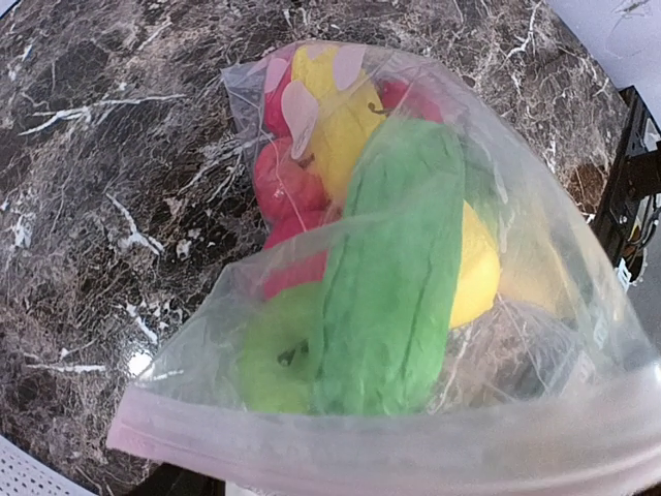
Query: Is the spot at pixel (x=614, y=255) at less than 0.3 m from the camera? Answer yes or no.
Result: No
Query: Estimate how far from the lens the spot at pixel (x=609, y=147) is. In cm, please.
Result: 38.3 cm
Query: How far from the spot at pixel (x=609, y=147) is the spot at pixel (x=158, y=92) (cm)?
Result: 57.6 cm
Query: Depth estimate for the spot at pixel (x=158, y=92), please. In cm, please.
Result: 26.6 cm
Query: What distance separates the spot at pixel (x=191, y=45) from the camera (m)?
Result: 0.274 m
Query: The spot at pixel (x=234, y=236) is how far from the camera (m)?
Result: 0.274 m
